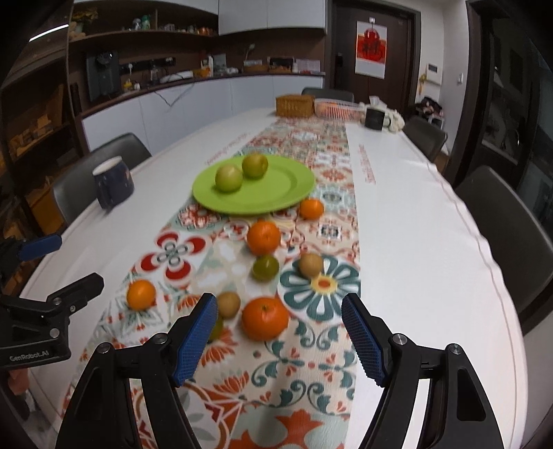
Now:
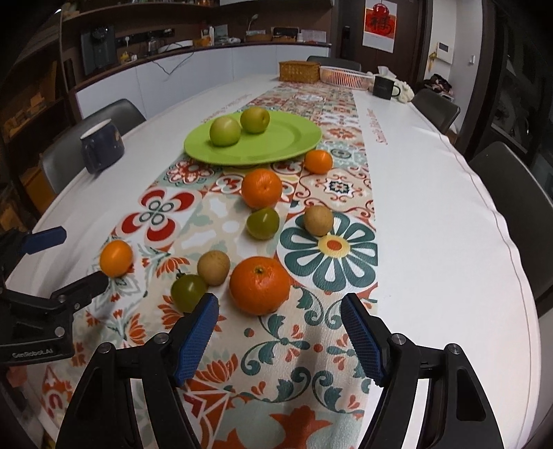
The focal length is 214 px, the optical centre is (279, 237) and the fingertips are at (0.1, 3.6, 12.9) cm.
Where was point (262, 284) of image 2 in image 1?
[267, 318]
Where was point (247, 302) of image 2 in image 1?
[255, 330]
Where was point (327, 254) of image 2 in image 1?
[318, 292]
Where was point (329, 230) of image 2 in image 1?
[320, 270]
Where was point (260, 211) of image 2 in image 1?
[263, 258]
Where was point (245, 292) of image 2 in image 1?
[254, 323]
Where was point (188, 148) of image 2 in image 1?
[197, 194]
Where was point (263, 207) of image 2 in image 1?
[265, 254]
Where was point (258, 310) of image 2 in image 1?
[263, 336]
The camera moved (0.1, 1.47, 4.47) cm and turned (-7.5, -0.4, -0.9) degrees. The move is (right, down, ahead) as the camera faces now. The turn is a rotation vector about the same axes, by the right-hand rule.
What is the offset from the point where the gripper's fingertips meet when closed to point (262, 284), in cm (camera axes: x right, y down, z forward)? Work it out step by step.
Same point in image 1: (267, 318)
Lens distortion: small
Corrected for the turn = (267, 318) rotated by (7.5, 0.4, 0.9) degrees = (268, 287)
Shift in x = 268 - 262 = 6 px, too small to triangulate
Estimated depth: about 13.0 cm
Right of the camera = (x - centre x) * depth / focal length = (262 - 279) * 13.0 / 214 = -1.0 cm
Down from the camera = (y - centre y) * depth / focal length = (284 - 237) * 13.0 / 214 = 2.9 cm
Offset = (right, down, depth) - fingertips = (-1.0, 2.9, 13.0) - (0.1, 3.6, 12.9) = (-1.1, -0.7, 0.1) cm
Would the fingertips close on that exact spot? yes
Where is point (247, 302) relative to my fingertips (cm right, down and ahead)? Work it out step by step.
Same point in image 1: (255, 330)
Lens distortion: too large to triangulate
Estimated depth: about 13.0 cm
Right of the camera: about -2.0 cm
Down from the camera: about 4.1 cm
Offset = (right, down, depth) - fingertips = (-2.0, 4.1, 13.0) - (0.1, 3.6, 12.9) = (-2.1, 0.5, 0.1) cm
Would the fingertips close on that exact spot? maybe
